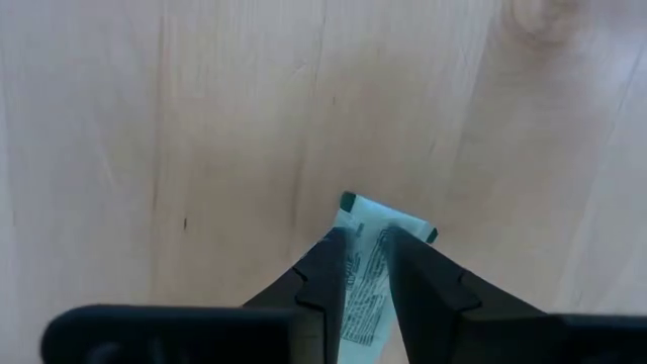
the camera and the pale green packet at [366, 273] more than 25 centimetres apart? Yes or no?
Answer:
No
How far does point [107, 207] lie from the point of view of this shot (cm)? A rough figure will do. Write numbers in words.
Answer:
Eleven centimetres
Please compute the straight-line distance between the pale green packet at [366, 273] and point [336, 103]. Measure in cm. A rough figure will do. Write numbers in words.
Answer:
Six centimetres
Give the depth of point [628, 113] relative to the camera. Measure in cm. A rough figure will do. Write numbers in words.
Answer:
Eleven centimetres
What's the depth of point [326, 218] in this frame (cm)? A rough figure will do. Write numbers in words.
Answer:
Eleven centimetres
